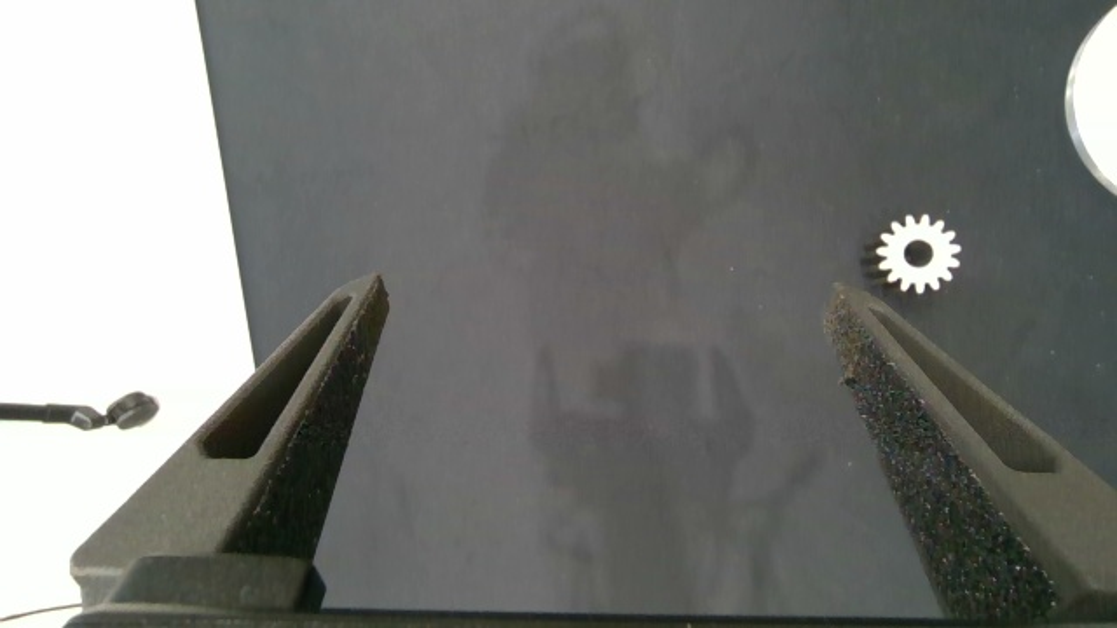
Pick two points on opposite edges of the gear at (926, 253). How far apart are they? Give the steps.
Physical span: about 4.1 cm
Edge pixels: (881, 258), (959, 251)
Apparent span = sqrt((959 - 881)^2 + (258 - 251)^2) = 78 px
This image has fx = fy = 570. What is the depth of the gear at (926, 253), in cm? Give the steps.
Depth = focal length * physical span / apparent span = 570 * 4.1 / 78 = 30.0 cm
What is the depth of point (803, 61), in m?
0.341
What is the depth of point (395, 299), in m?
0.373
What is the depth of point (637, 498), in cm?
34.9
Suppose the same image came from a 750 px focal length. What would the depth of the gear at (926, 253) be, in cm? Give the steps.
Depth = focal length * physical span / apparent span = 750 * 4.1 / 78 = 39.4 cm
